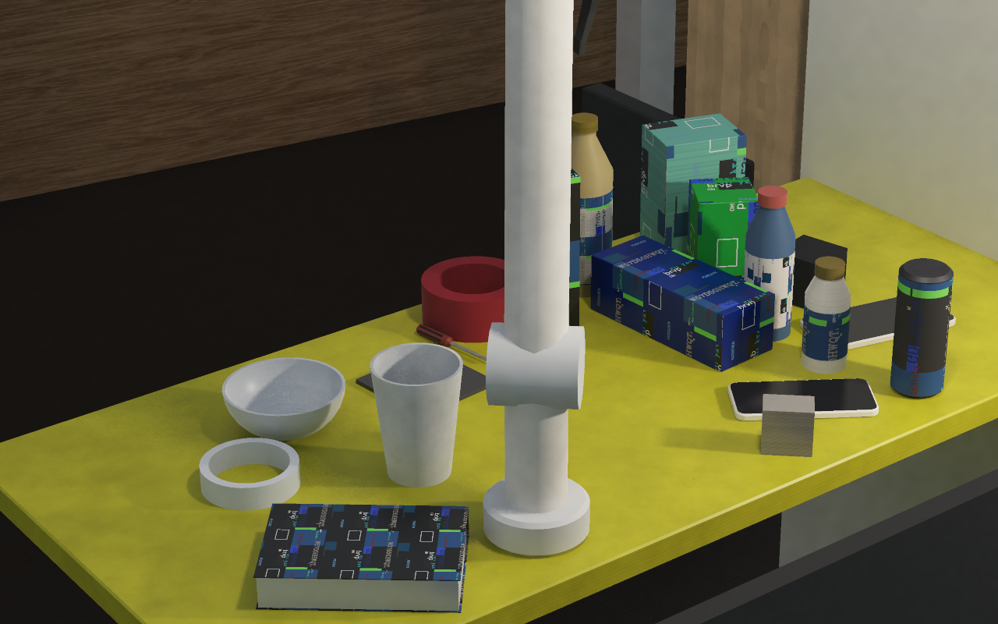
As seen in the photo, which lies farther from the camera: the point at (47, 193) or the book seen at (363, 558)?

The point at (47, 193)

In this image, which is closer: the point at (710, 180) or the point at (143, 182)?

The point at (710, 180)

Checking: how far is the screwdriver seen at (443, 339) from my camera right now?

2.34 m

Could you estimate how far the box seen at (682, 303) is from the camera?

2.30 m

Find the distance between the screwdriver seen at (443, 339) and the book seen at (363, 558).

0.46 m

